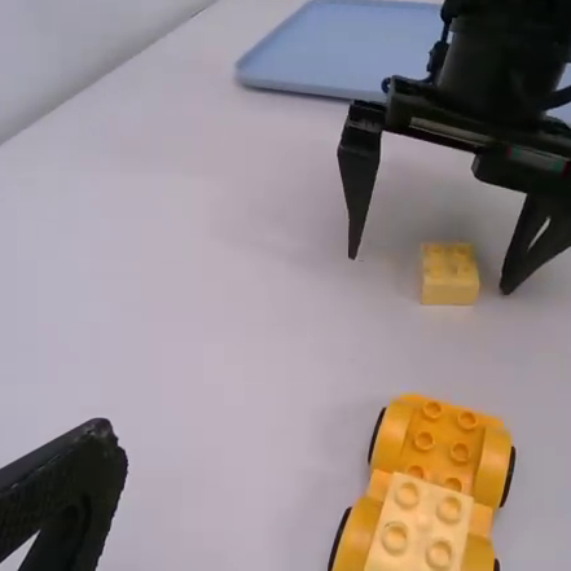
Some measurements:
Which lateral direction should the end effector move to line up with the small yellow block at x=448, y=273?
Right.

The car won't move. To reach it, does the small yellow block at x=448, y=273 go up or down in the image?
Down.

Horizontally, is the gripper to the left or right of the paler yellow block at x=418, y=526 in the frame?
Left.

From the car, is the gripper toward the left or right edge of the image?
Left.

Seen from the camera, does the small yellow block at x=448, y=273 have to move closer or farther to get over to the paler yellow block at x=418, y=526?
Closer.

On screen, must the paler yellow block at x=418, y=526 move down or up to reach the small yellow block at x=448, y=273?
Up.

